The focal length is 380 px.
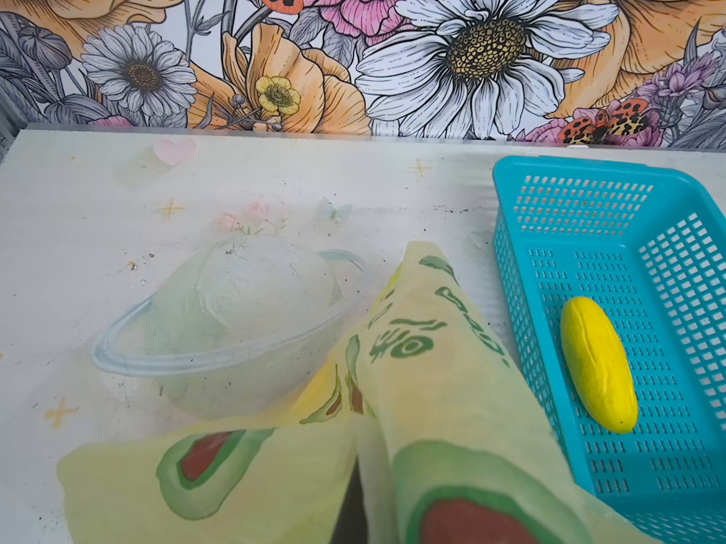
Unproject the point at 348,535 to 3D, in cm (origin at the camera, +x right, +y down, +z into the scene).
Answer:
(-0.2, 4.2, 6.9)

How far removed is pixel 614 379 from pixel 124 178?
0.586 metres

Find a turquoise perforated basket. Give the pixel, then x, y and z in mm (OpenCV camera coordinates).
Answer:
(576,167), at (247, -113, 418)

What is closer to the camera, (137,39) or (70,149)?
(137,39)

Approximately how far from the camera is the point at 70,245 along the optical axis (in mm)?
432

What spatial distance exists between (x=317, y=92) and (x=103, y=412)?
422 millimetres

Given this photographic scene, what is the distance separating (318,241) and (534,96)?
388 mm

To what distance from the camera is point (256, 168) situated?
0.512m

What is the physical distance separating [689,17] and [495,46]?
0.856 ft

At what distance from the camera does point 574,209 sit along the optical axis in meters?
0.458

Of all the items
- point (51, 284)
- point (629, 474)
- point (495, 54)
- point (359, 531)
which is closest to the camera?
point (359, 531)

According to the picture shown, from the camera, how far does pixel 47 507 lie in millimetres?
323

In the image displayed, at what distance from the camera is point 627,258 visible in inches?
19.30

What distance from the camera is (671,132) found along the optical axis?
0.623 meters

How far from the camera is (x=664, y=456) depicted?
0.375m

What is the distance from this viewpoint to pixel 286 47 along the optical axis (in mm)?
468

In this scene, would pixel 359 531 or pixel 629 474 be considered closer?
pixel 359 531

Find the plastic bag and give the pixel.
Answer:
[441, 384]

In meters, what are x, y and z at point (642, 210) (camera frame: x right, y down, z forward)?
(0.357, -0.074, 0.461)
